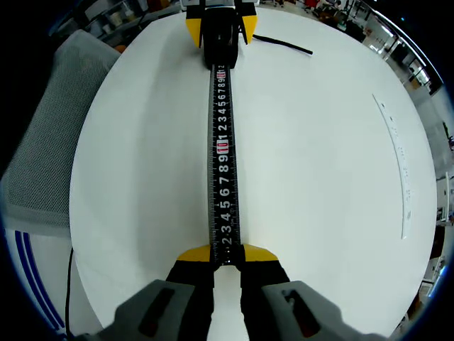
<question>the tape measure at <223, 181>, width
Roughly is fine.</question>
<answer>Close to 23 mm.</answer>
<question>What's the camera's distance to the tape measure at <223, 181>? Roughly is fine.</question>
<answer>Roughly 118 mm.</answer>
